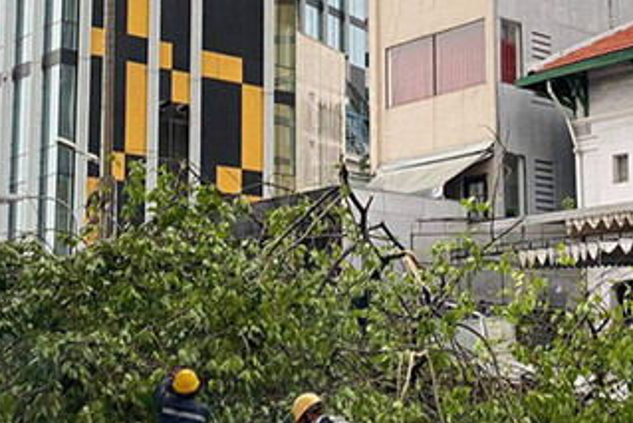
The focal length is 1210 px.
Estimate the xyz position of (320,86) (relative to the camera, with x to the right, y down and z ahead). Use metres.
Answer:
(0.15, -4.47, 43.52)

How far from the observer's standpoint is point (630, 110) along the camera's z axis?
25643 millimetres

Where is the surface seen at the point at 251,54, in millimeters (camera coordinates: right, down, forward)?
(-2230, -5341, 41591)

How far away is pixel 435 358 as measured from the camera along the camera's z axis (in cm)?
1204

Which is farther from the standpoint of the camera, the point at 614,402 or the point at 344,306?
the point at 344,306

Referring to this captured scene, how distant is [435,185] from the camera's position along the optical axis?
2777cm

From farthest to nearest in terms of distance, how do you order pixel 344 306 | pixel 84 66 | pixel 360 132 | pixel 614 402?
1. pixel 360 132
2. pixel 84 66
3. pixel 344 306
4. pixel 614 402

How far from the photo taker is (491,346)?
12.0 metres

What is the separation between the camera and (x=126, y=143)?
37.2 meters

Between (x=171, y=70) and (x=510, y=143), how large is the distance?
14.2 metres

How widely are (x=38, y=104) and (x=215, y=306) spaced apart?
84.8ft

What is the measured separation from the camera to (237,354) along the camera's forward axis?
464 inches

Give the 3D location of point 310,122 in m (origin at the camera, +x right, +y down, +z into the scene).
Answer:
(-0.20, -3.15, 42.86)

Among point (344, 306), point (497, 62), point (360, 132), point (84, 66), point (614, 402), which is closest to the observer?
point (614, 402)

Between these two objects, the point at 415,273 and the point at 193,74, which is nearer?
the point at 415,273

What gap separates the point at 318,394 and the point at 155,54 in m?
27.7

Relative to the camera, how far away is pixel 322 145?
43.5 meters

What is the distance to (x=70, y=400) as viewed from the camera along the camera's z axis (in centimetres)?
1135

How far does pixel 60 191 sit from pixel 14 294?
75.1 feet

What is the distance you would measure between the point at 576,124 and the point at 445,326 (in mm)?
15518

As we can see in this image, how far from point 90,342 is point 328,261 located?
9.57 ft

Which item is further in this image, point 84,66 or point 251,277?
point 84,66

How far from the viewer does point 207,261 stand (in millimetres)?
12846
